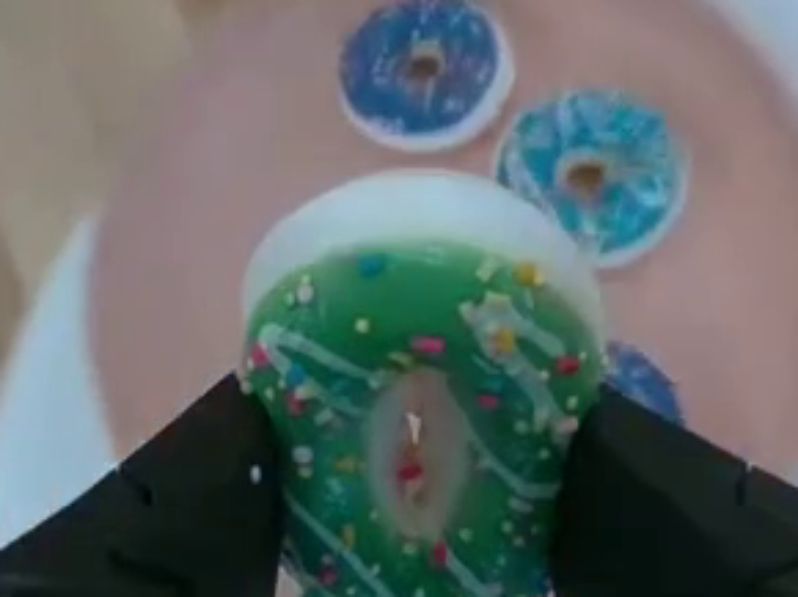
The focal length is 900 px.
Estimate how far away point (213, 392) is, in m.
0.096
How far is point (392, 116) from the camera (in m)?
0.257
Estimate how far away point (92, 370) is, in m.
0.280
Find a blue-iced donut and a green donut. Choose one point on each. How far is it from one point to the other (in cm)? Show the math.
Blue-iced donut: at (427, 70), depth ≈ 25.5 cm
Green donut: at (419, 328), depth ≈ 8.6 cm
Gap in the image plane ≈ 6.0 cm
Depth gap = 25.5 − 8.6 = 16.9 cm
Total distance = √(gap in the image plane² + depth gap²) = √(6.0² + 16.9²) = 17.9 cm
